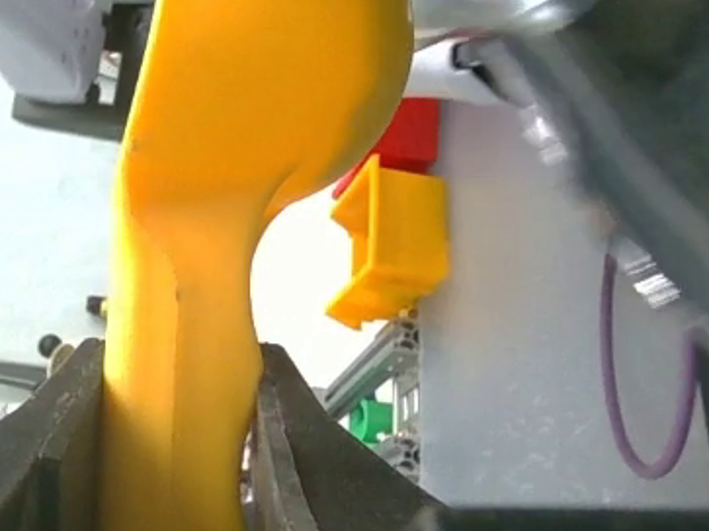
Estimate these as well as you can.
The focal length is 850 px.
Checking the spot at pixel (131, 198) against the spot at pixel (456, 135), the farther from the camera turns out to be the spot at pixel (456, 135).
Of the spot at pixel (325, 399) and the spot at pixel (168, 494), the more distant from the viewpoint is the spot at pixel (325, 399).
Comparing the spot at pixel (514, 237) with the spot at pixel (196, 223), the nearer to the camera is the spot at pixel (196, 223).
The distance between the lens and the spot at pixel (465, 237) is seventy-nine centimetres.
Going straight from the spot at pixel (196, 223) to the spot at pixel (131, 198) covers one centimetre.
